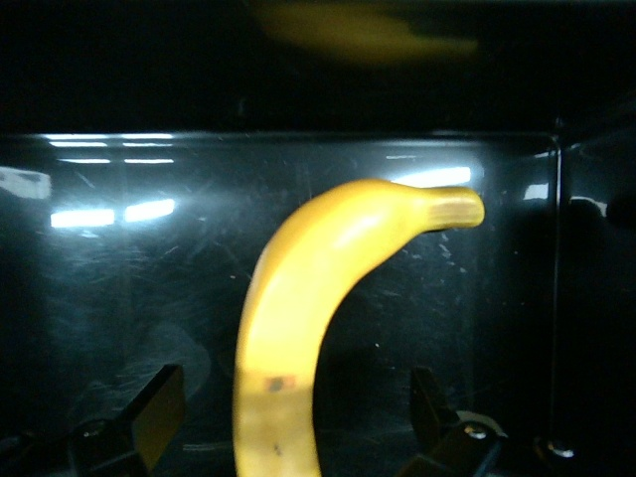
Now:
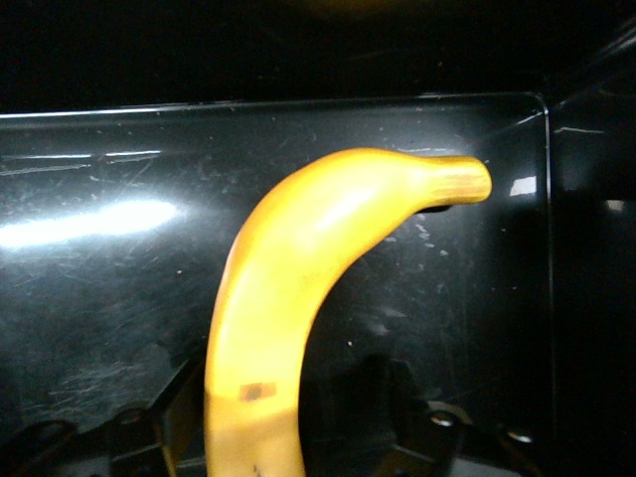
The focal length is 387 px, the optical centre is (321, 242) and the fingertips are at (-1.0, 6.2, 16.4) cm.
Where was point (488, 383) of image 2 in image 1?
[495, 384]
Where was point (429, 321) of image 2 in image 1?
[447, 329]
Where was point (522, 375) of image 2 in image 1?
[525, 378]
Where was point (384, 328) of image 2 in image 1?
[406, 334]
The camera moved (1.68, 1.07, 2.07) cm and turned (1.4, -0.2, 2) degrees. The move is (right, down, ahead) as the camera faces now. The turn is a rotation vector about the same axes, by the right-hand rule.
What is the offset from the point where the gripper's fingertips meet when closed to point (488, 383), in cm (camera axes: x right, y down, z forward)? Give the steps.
In image 1: (495, 384)
Lens distortion: small, but the point shifts too little to triangulate reliably
Estimated depth ≈ 16.4 cm
Right of the camera = (x − centre x) × depth ÷ focal length = (488 − 321) × 16.4 ÷ 387 = 7.1 cm
Down from the camera = (y − centre y) × depth ÷ focal length = (383 − 242) × 16.4 ÷ 387 = 6.0 cm
From the fingertips = (right, down, depth) − fingertips = (7.1, 6.0, 16.4) − (-1.0, 6.2, 16.4) = (8.1, -0.2, 0.0) cm
Between the fingers? no
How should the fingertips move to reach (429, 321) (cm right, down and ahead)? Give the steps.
In image 1: (447, 329)
Lens distortion: small
With the camera's turn undone = (447, 329) rotated by (-1.4, 0.2, -2) degrees = (452, 335)
Shift in x = 452 − 429 = 23 px
Pixels from centre = 452 − 321 = 131 px
Depth = (focal length × move right − pixels from centre × move ahead) ÷ shift = (387 × 1.68 − 131 × 2.07) ÷ 23 = (650.16 − 271.17) ÷ 23 = 378.99 ÷ 23 = 16.5 cm
Right of the camera = (x − centre x) × depth ÷ focal length = (429 − 321) × 16.5 ÷ 387 = 4.6 cm
Down from the camera = (y − centre y) × depth ÷ focal length = (321 − 242) × 16.5 ÷ 387 = 3.4 cm
From the fingertips = (right, down, depth) − fingertips = (4.6, 3.4, 16.5) − (-1.0, 6.2, 16.4) = (5.6, -2.8, 0.1) cm
Between the fingers? no
